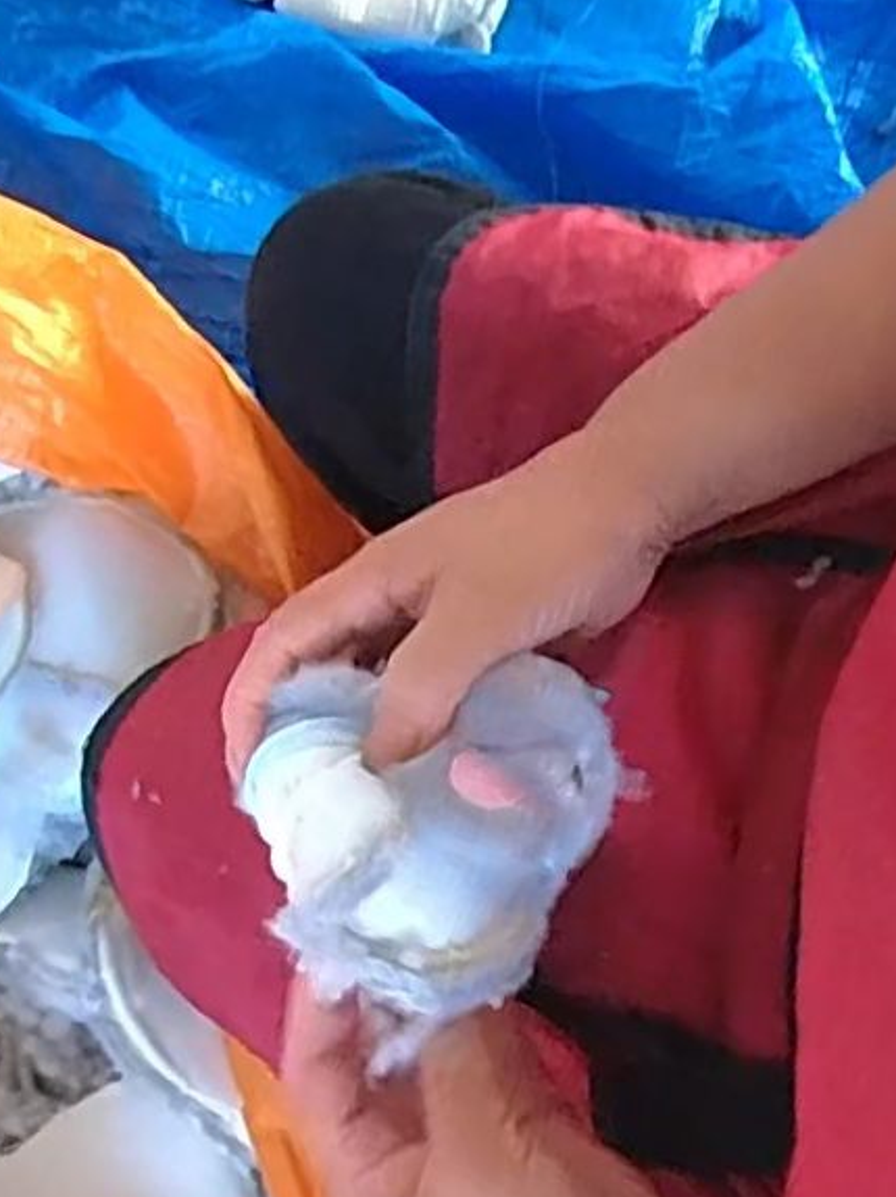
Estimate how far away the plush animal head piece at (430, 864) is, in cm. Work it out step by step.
Endpoints: (372, 673), (375, 1076)
Real size ≈ 11.3 cm
Size in pixels = sqrt((375 - 372)^2 + (1076 - 673)^2) = 403 px
Focal length ≈ 1170 px
Depth = focal length * real size / size in pixels = 1170 * 11.3 / 403 = 32.8 cm
